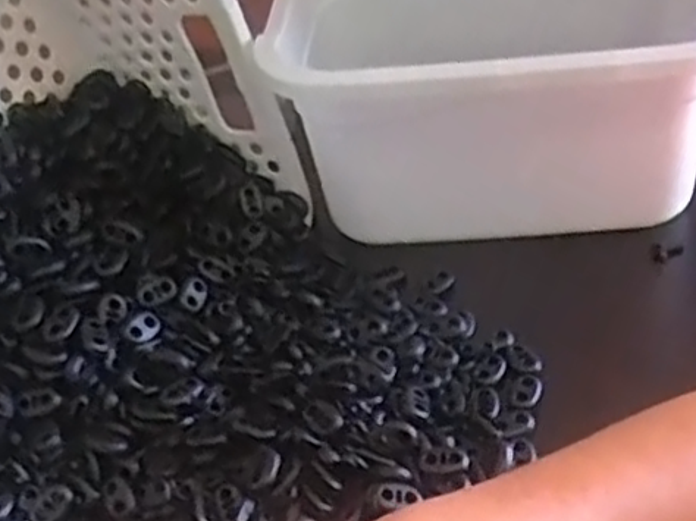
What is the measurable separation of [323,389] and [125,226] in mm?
149

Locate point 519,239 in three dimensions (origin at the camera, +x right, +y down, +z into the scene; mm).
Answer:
(101, -12, 545)

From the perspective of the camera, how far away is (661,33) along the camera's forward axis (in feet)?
2.118

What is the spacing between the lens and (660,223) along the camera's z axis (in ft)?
1.736

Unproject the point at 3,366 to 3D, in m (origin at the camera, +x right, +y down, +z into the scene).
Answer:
(-0.161, 0.051, 0.454)

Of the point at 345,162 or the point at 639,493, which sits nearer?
the point at 639,493

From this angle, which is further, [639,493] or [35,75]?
[35,75]

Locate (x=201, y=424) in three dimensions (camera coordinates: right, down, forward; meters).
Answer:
(-0.069, 0.078, 0.443)

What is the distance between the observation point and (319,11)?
0.623 metres

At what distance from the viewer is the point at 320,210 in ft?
1.877

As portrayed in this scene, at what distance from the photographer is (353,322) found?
1.605ft

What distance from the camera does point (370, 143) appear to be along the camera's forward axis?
19.77 inches

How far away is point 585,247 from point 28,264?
0.997ft

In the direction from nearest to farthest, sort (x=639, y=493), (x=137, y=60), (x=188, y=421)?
(x=639, y=493), (x=188, y=421), (x=137, y=60)

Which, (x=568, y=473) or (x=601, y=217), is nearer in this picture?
(x=568, y=473)

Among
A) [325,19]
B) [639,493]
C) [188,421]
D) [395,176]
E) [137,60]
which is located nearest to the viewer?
[639,493]

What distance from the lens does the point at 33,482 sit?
1.429 feet

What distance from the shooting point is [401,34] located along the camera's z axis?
67.2 cm

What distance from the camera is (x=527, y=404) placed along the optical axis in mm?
441

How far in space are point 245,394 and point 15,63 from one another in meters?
0.238

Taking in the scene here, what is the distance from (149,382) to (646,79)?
283 mm

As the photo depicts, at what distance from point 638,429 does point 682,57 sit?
0.207 meters

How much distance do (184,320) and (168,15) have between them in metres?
0.172
